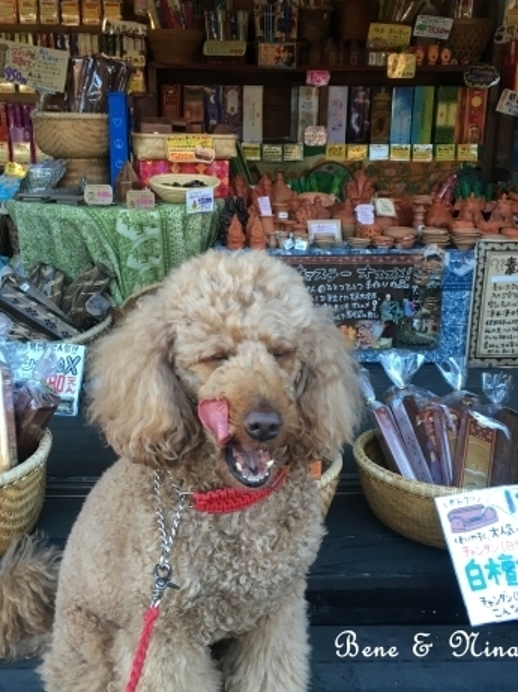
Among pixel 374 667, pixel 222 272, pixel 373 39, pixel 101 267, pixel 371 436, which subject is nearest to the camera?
pixel 222 272

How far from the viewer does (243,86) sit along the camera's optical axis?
5.50 meters

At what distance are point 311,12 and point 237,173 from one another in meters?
2.02

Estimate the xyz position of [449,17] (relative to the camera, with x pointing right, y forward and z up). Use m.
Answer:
(1.40, 5.40, 2.42)

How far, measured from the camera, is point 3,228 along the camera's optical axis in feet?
15.6

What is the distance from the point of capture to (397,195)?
3925 mm

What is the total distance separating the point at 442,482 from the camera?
7.08 ft

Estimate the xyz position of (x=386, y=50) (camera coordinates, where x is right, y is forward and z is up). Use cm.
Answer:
(93, 532, 216)

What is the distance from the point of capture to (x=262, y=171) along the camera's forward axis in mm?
5502

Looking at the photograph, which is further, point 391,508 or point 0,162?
point 0,162

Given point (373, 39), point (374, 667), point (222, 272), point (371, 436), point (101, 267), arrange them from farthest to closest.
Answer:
point (373, 39)
point (101, 267)
point (371, 436)
point (374, 667)
point (222, 272)

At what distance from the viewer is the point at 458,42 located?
214 inches

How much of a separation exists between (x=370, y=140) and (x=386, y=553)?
163 inches

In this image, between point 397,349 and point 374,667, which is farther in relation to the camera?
point 397,349

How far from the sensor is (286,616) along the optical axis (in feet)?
5.19

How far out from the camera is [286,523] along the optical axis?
1.47m

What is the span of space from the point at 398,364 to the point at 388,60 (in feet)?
11.8

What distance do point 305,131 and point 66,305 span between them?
9.23ft

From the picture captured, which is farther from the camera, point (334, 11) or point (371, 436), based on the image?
point (334, 11)

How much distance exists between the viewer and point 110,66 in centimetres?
352

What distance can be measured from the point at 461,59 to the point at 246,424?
5.10 meters

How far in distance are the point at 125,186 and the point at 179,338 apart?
2246 mm

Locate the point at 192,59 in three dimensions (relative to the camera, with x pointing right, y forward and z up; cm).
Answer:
(-49, 530, 210)
